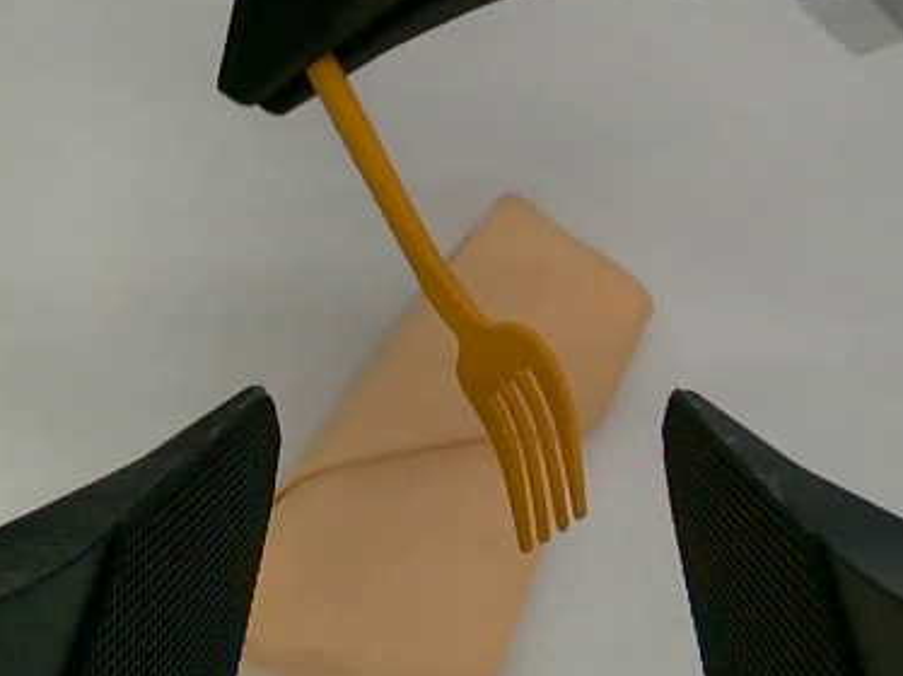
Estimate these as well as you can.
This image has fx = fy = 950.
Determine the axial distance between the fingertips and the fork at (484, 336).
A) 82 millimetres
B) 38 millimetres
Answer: B
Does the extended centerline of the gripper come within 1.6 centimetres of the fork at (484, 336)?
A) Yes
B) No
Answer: B
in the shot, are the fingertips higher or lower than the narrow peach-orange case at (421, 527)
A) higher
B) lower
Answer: A
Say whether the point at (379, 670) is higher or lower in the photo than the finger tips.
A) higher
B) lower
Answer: B
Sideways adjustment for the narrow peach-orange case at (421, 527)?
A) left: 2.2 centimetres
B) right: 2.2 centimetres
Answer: A
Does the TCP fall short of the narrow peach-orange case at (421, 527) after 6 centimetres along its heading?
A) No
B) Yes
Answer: B
